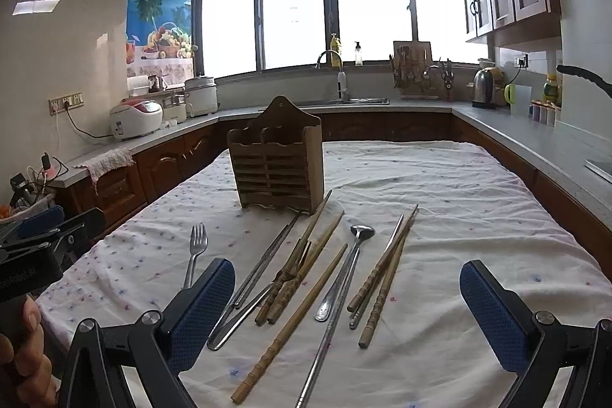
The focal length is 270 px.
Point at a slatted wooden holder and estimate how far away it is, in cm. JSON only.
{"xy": [276, 155], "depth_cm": 40.1}
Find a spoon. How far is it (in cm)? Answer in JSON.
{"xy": [363, 232], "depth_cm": 36.0}
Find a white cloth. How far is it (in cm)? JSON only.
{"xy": [429, 380], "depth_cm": 15.4}
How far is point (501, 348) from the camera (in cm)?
6.4
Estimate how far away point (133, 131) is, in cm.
110.8
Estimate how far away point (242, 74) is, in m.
2.057
